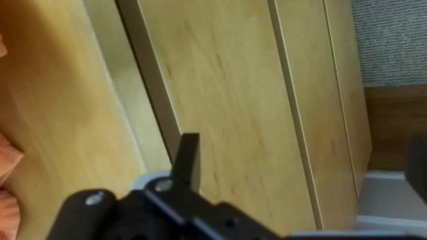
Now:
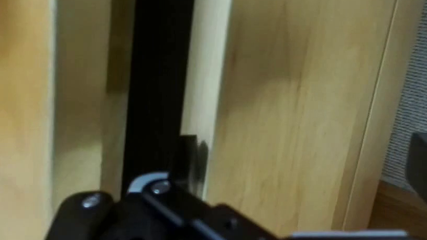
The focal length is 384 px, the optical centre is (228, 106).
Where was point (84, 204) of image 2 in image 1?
on the gripper
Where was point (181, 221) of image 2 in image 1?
on the gripper
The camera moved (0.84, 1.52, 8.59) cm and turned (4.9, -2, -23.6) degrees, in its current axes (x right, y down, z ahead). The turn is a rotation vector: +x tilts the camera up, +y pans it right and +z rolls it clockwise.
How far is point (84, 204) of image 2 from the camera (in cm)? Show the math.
Same point in image 1: it moves with the camera, so can't triangulate
Depth by eye ≈ 10.4 cm
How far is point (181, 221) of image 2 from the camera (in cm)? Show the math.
Same point in image 1: it moves with the camera, so can't triangulate
Depth by eye ≈ 9.5 cm
